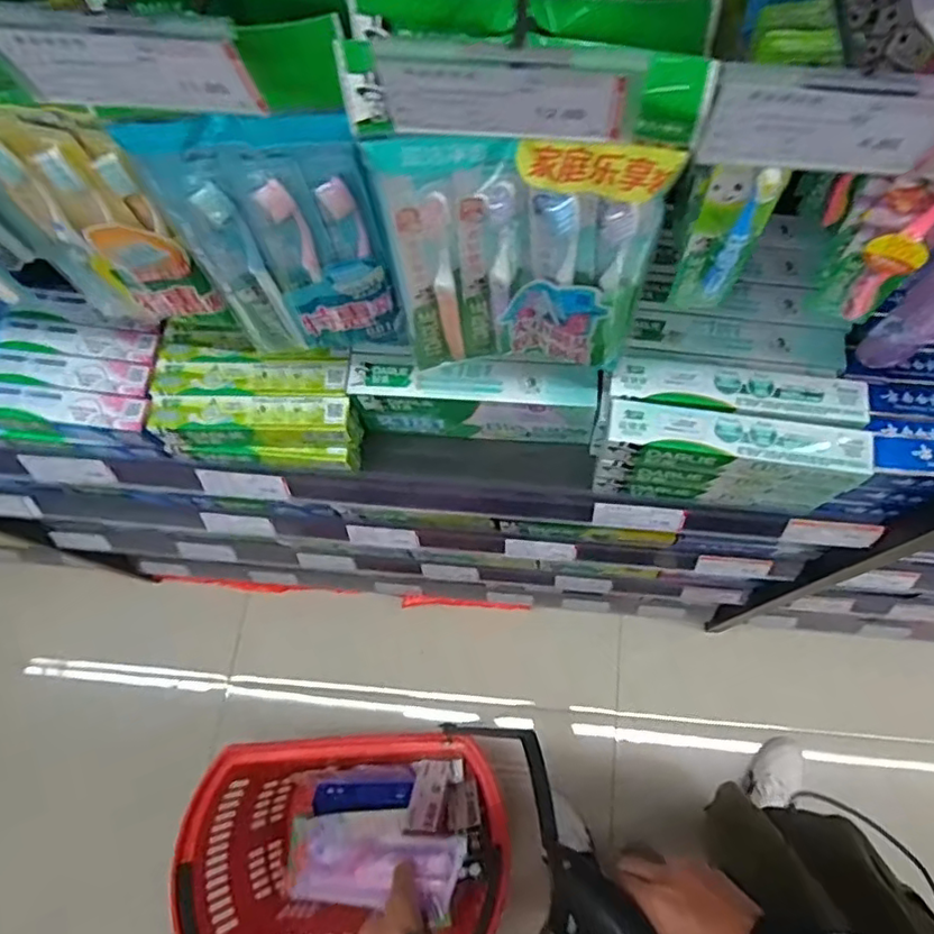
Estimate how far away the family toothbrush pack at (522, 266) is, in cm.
45.0
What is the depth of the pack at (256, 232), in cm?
46.0
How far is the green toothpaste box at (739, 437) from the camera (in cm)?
57.7
